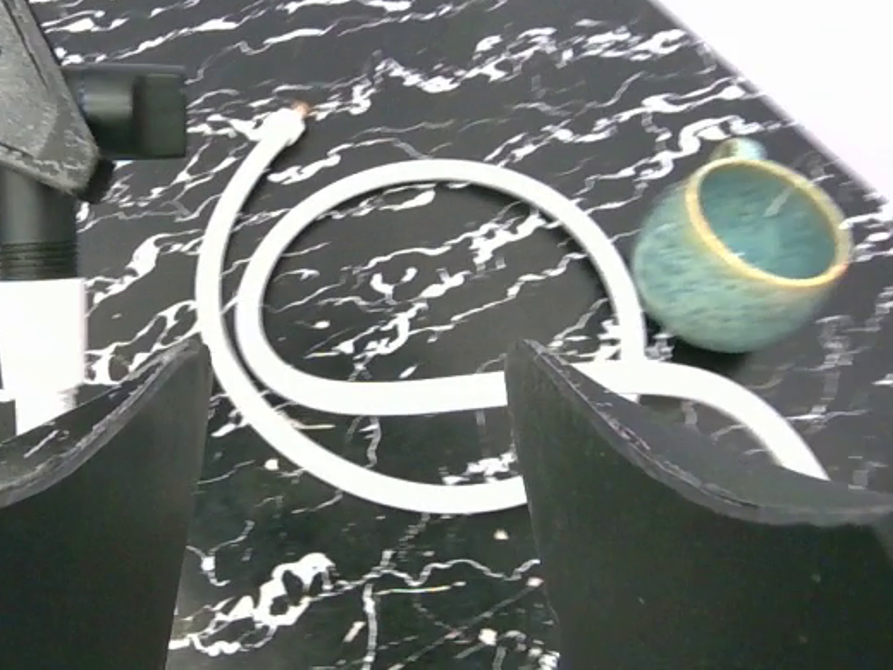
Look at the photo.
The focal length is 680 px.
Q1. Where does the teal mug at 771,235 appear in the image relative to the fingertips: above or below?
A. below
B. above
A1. B. above

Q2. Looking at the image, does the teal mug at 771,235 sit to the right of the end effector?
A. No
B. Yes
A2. B. Yes

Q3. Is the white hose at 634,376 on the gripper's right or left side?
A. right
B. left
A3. A. right

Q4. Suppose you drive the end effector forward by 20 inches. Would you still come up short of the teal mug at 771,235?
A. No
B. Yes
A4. A. No

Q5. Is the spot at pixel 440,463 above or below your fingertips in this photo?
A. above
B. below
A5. B. below

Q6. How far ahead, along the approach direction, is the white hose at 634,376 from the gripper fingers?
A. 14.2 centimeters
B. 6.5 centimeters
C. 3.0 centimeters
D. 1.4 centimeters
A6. B. 6.5 centimeters

